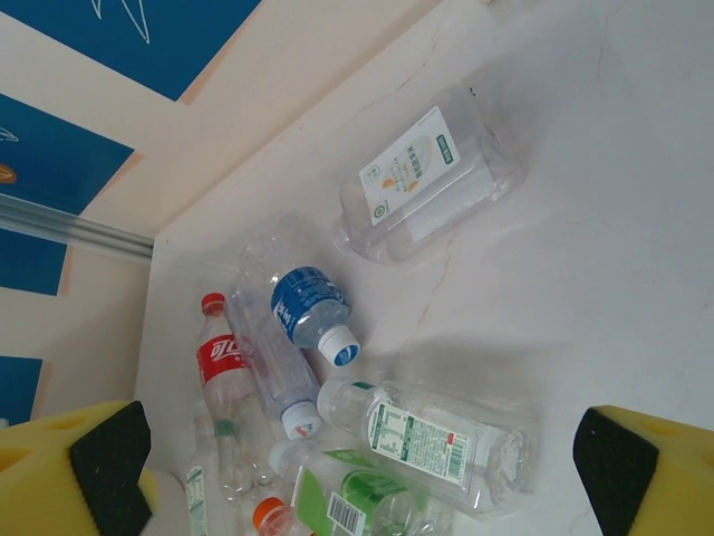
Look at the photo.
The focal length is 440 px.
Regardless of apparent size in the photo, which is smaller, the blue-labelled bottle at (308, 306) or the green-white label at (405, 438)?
green-white label
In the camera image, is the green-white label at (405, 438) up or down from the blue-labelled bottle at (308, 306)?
down
